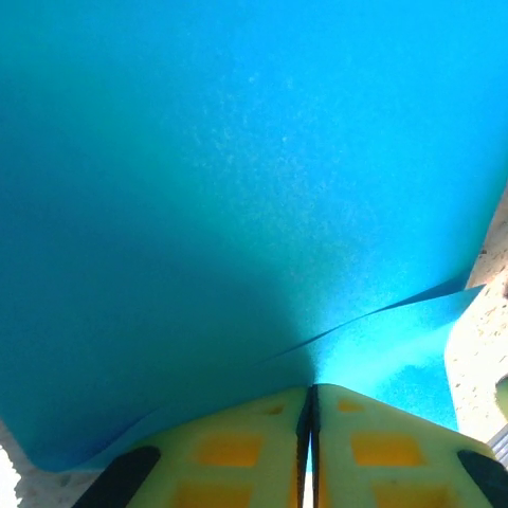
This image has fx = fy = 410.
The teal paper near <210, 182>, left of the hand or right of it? Left
